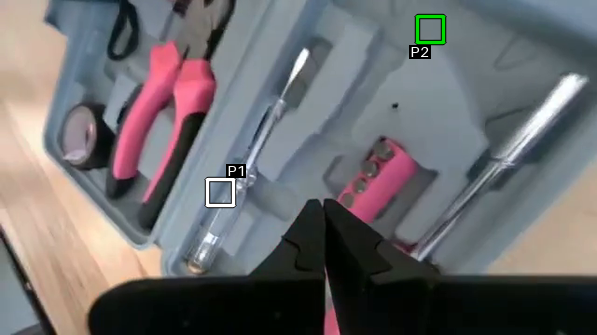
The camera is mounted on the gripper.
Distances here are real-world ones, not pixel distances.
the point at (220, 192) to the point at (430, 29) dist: 0.13 m
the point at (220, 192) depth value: 0.17 m
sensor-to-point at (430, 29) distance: 0.13 m
